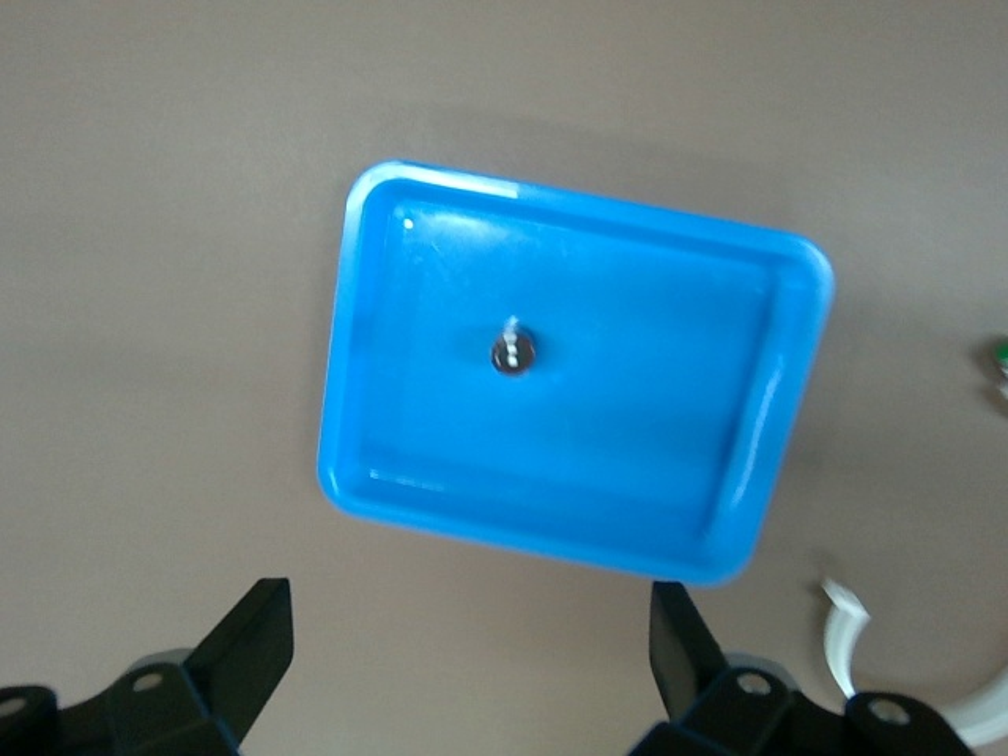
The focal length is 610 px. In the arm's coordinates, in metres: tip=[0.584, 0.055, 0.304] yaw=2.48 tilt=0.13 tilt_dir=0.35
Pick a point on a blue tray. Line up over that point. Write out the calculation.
Blue tray: pixel (569, 370)
Where the gripper would land: (523, 386)
Error right in the picture ≈ 0.034 m
Error up in the picture ≈ 0.011 m
Picture right, in the arm's axes = (cos(yaw), sin(yaw)) = (cos(2.48), sin(2.48)) = (-0.789, 0.614)
Picture up, in the arm's axes = (-sin(yaw), cos(yaw)) = (-0.614, -0.789)
Move = error right * picture right + error up * picture up = 0.034 * (-0.789, 0.614) + 0.011 * (-0.614, -0.789) = (-0.034, 0.012) m
Goal = tip + move = (0.584, 0.055) + (-0.034, 0.012) = (0.550, 0.067) m
Distance to move = sqrt((-0.034)^2 + 0.012^2) = 0.036 m
Lined up already (within 0.02 m)? 0.036 >= 0.02, so no
